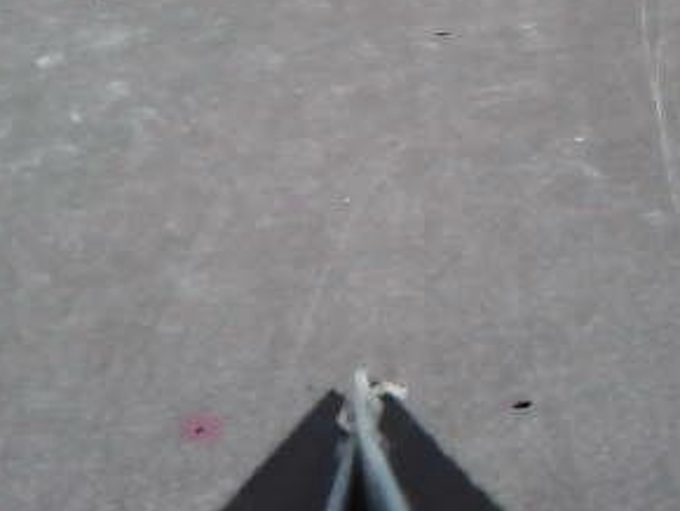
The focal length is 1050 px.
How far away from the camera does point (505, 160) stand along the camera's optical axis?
39.6 centimetres

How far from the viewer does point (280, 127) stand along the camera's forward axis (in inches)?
17.02

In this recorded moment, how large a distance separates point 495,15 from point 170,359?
0.860 ft

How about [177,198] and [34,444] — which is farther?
[177,198]

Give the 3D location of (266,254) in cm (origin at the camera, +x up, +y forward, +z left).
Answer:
(0.0, 36.2, 2.5)

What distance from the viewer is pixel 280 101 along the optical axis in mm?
449

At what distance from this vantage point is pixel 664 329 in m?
0.31

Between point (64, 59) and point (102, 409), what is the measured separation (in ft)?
0.80

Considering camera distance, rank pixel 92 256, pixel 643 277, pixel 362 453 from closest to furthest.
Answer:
pixel 362 453 → pixel 643 277 → pixel 92 256

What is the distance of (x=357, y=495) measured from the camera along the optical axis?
115 millimetres

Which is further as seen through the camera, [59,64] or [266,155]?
[59,64]

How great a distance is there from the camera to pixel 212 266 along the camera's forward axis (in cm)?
35.9

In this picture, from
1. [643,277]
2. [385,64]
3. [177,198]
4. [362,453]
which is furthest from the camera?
[385,64]

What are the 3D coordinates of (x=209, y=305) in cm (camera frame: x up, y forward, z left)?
(-1.6, 34.2, 4.2)

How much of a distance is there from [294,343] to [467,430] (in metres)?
0.06

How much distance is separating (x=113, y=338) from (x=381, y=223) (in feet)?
0.33

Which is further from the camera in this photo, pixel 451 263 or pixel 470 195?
pixel 470 195

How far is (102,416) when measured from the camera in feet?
1.01

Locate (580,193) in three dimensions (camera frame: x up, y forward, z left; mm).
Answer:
(22, 374, -86)

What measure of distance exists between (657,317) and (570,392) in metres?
0.04

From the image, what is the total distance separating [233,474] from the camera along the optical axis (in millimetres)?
285

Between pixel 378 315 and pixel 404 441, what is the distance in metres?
0.22

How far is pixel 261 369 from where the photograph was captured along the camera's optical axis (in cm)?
31.6
